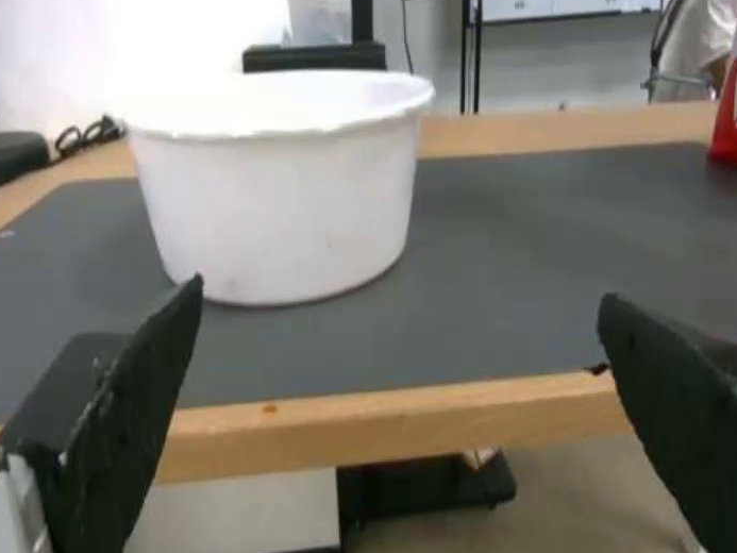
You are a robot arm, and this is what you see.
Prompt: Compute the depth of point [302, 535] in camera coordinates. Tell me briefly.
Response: About 1135 mm.

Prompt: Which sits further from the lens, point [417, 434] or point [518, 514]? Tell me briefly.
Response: point [518, 514]

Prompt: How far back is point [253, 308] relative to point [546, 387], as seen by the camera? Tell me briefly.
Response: Just about 71 mm.

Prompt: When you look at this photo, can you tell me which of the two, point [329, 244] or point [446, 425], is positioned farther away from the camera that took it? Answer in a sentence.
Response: Point [329, 244] is deeper.

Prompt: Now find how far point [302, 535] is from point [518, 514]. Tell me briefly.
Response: Somewhere around 532 mm.

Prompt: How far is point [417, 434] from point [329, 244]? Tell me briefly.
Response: Looks like 112 mm.

